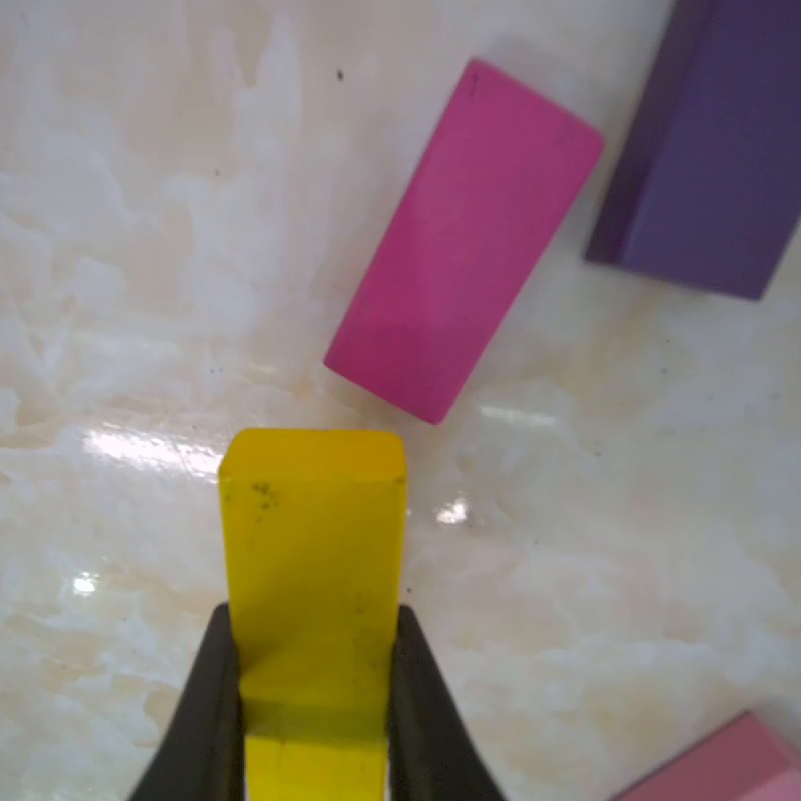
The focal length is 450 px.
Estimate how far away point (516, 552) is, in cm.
12.1
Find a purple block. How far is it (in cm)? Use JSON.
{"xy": [735, 145], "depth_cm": 8.0}
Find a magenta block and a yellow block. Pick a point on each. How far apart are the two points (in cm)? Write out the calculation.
Magenta block: pixel (461, 243), depth ≈ 8.8 cm
Yellow block: pixel (312, 526), depth ≈ 6.8 cm
Offset in the image plane ≈ 5.4 cm
Depth offset = 8.8 − 6.8 = 2.0 cm
Total distance = √(offset in the image plane² + depth offset²) = √(5.4² + 2.0²) = 5.8 cm
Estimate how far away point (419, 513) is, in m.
0.120
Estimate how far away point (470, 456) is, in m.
0.115
